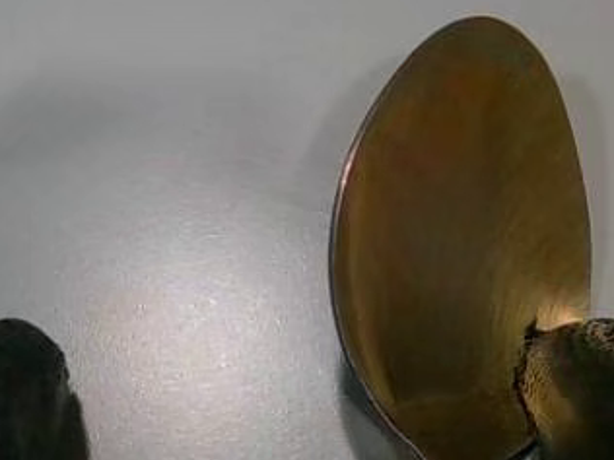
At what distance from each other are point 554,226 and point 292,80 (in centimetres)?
4.7

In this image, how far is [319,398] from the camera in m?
0.10

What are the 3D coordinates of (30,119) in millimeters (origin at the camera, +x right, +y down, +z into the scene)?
(-45, -18, 126)

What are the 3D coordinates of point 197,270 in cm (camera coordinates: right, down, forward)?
(-1.6, 0.6, 11.6)

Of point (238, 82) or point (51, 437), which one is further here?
point (238, 82)

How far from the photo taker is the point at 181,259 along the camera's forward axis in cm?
11.6

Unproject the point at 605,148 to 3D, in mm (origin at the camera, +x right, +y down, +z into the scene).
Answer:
(48, -13, 133)

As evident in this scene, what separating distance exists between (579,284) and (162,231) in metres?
0.06

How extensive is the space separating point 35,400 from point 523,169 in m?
0.07

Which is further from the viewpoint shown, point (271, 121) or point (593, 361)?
point (271, 121)

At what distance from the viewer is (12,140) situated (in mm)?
124

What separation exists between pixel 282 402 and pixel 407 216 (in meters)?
0.03

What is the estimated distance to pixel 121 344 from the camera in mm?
110

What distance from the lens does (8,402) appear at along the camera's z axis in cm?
7.7

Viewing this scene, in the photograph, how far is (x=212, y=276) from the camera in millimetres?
115

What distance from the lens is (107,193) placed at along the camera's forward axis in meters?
0.12

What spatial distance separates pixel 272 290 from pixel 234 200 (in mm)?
16

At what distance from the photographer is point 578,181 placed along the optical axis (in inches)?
4.49

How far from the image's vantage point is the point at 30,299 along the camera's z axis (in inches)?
4.43

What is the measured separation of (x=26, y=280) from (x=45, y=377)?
0.03m

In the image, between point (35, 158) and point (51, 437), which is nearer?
point (51, 437)
